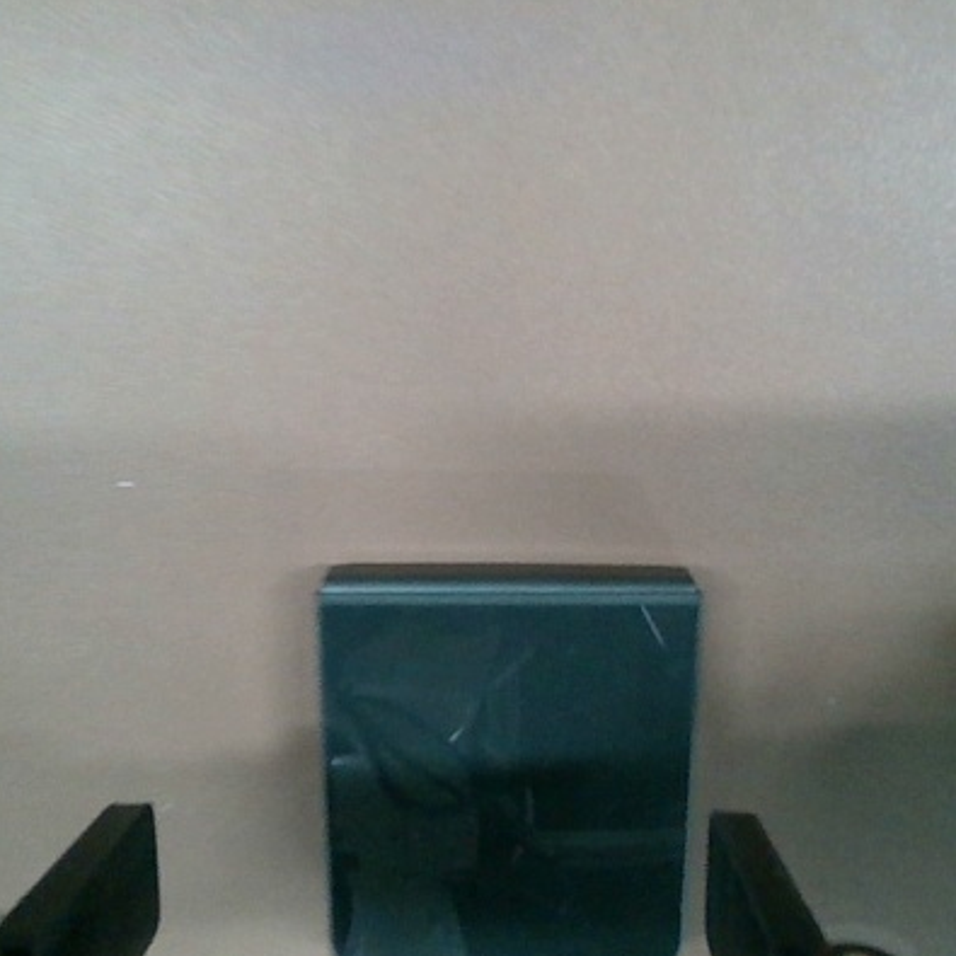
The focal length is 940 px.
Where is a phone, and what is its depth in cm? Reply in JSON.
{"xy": [509, 768], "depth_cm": 17.7}
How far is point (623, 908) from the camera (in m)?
0.184
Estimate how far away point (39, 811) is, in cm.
19.8
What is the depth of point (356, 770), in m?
0.177
